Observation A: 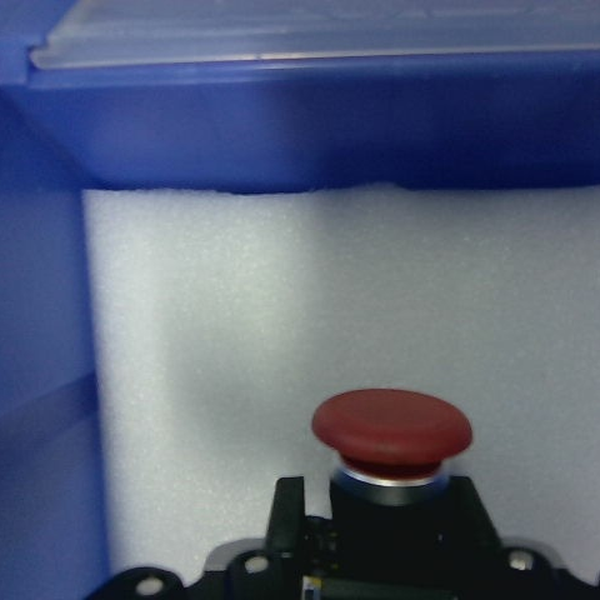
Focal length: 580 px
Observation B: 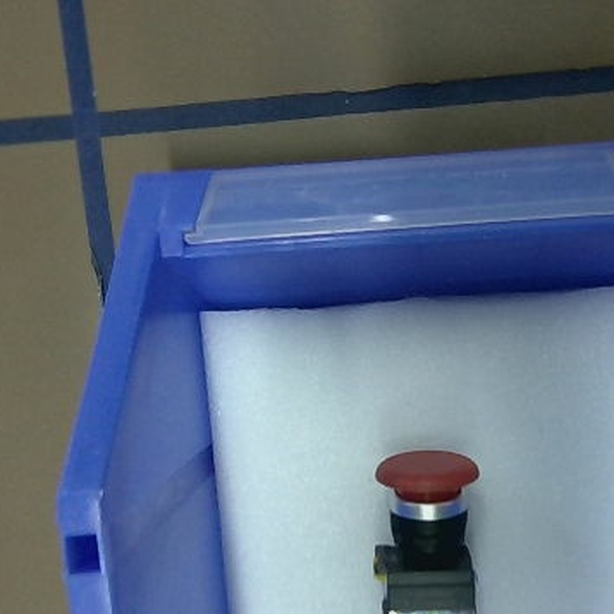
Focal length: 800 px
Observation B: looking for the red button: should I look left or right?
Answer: Right.
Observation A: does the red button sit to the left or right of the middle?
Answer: Right.
